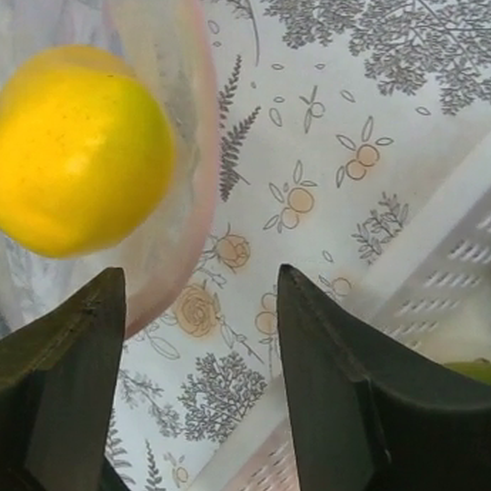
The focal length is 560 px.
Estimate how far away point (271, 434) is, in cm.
17.1
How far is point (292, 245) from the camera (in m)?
0.260
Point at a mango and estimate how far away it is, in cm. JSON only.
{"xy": [73, 147], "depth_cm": 12.7}
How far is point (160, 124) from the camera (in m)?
0.138
